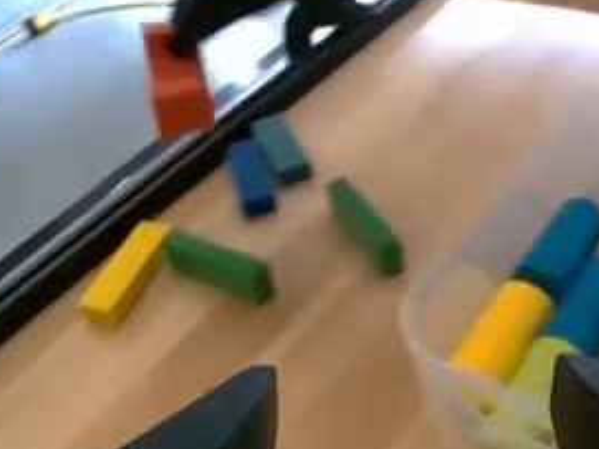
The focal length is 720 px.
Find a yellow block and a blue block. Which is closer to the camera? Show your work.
Yellow block: at (131, 268), depth ~ 44.3 cm
Blue block: at (569, 239), depth ~ 37.5 cm
Comparison: 37.5 < 44.3
Closer to the camera: blue block
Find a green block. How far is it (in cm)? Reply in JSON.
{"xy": [211, 262], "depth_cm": 42.8}
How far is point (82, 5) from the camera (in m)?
3.14
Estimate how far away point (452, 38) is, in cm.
61.5
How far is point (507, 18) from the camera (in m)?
0.62
